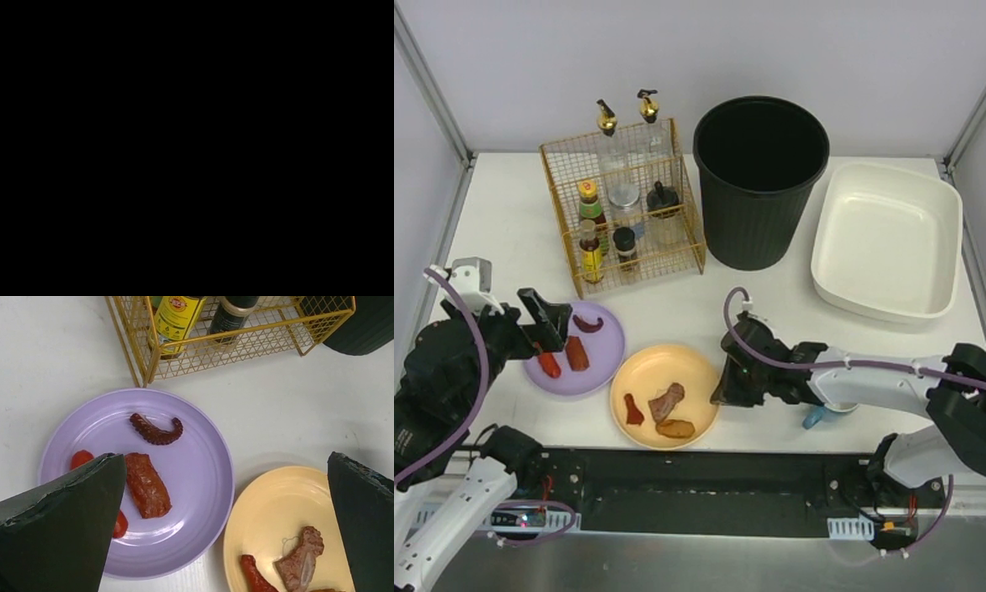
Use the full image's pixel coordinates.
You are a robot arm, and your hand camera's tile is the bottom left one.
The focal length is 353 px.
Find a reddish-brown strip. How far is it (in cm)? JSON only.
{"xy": [149, 482], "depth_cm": 37.0}
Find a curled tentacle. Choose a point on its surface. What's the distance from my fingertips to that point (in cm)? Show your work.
Where the fingertips would meet: pixel (225, 461), depth ≈ 14.9 cm
Curled tentacle: pixel (157, 431), depth ≈ 40.0 cm
Forward = object depth − fingertip depth = 40.0 − 14.9 = 25.1 cm
Right of the fingertips ≈ -8.0 cm
Down from the fingertips ≈ -0.4 cm
Straight-line distance = √(forward² + right² + down²) = √(25.1² + (-8.0)² + (-0.4)²) = 26.3 cm
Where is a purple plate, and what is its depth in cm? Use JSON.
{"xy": [197, 455], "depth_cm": 41.6}
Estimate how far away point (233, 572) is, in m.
0.37
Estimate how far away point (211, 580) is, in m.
0.38
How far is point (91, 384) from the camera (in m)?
0.41
